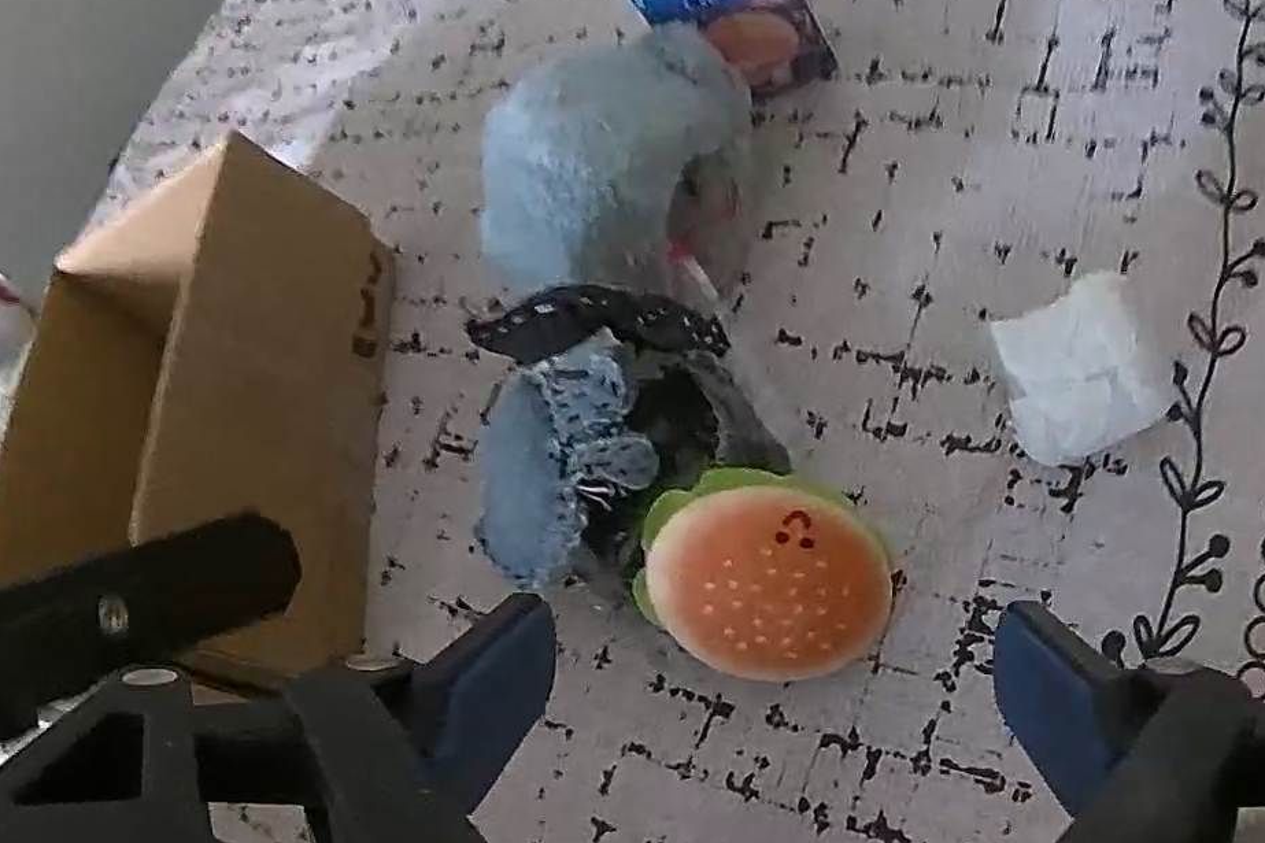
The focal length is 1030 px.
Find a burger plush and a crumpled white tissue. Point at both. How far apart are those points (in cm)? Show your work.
Burger plush: pixel (768, 579), depth ≈ 23.4 cm
Crumpled white tissue: pixel (1080, 384), depth ≈ 24.3 cm
Gap in the image plane ≈ 8.8 cm
Depth gap = 24.3 - 23.4 = 0.9 cm
Total distance = √(gap in the image plane² + depth gap²) = √(8.8² + 0.9²) = 8.8 cm
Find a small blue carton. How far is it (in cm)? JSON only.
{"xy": [731, 0], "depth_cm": 31.8}
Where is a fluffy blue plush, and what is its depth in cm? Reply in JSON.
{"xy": [594, 151], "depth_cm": 28.4}
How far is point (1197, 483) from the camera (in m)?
0.249
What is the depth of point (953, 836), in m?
0.228
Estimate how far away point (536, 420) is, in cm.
27.1
